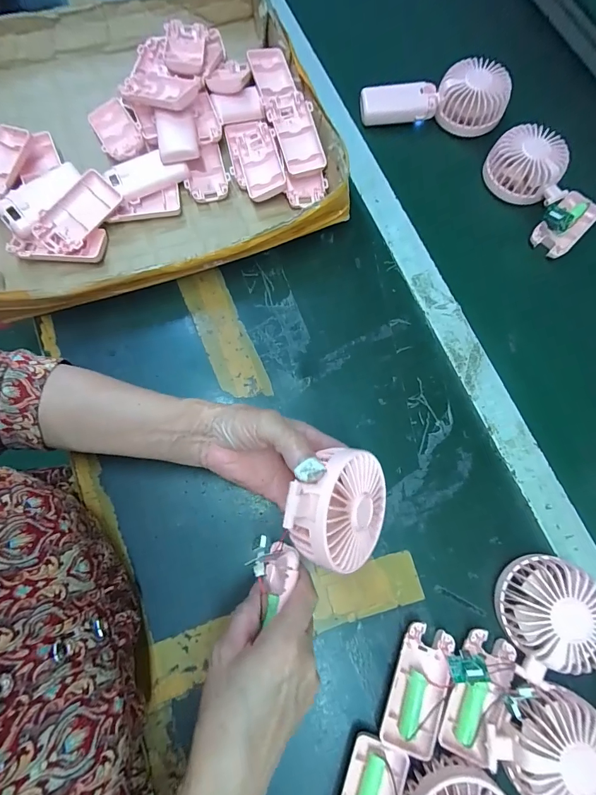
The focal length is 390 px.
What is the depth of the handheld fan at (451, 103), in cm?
48.7
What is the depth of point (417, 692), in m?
0.314
